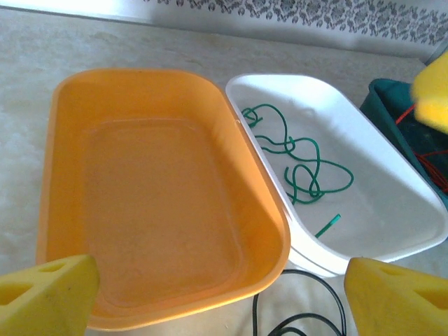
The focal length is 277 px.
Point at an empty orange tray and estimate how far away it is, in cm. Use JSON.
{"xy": [66, 161], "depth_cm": 22.8}
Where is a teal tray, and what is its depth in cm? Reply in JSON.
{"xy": [381, 105], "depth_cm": 35.1}
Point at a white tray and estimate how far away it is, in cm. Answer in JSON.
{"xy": [392, 231], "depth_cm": 29.2}
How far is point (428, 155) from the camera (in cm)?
40.8
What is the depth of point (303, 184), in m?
0.319
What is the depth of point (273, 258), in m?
0.195
